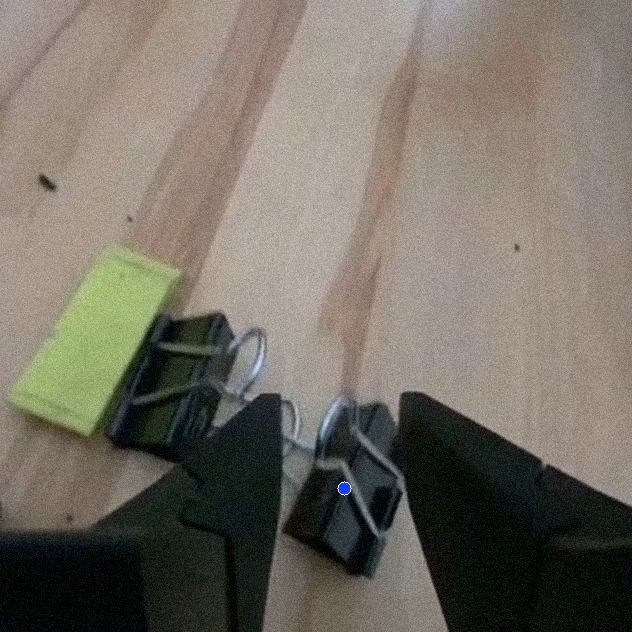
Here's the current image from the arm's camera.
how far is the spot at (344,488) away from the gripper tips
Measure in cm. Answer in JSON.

{"answer_cm": 3}

